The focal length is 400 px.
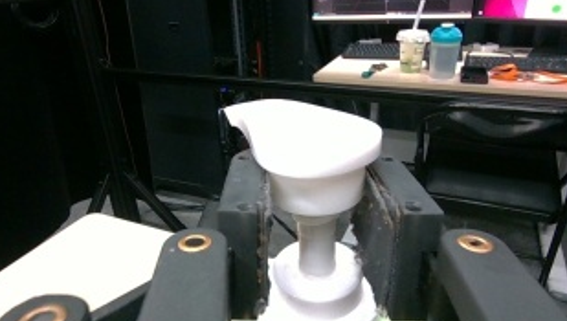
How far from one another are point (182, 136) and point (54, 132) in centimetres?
52.9

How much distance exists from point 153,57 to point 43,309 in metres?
1.767

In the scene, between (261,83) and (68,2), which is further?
(68,2)

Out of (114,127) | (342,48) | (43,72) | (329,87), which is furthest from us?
(342,48)

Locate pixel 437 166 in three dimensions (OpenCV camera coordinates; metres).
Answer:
(0.519, 0.018, 1.349)

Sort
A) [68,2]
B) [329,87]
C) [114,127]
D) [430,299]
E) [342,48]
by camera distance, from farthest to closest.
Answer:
[342,48]
[114,127]
[68,2]
[329,87]
[430,299]

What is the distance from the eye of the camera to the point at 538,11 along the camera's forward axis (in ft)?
4.189

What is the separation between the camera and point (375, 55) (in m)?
1.476

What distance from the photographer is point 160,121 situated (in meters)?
1.840

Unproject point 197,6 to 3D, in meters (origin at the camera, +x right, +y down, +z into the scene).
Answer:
(-0.335, -0.600, 1.535)

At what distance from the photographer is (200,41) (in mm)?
1597

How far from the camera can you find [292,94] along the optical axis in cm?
120.8

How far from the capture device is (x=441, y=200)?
4.034 feet

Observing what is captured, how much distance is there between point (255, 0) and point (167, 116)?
74.9 centimetres

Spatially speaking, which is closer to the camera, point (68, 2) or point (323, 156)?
point (323, 156)

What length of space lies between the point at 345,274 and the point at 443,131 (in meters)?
1.168

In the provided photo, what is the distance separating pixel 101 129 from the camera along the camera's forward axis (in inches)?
62.37

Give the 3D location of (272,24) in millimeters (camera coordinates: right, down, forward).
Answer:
(-57, -703, 2050)

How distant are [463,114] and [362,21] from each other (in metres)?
0.569

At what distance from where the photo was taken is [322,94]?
1174mm

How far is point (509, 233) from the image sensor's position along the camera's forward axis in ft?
5.478

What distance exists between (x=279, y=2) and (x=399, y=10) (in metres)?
0.721

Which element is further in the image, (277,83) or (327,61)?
(327,61)
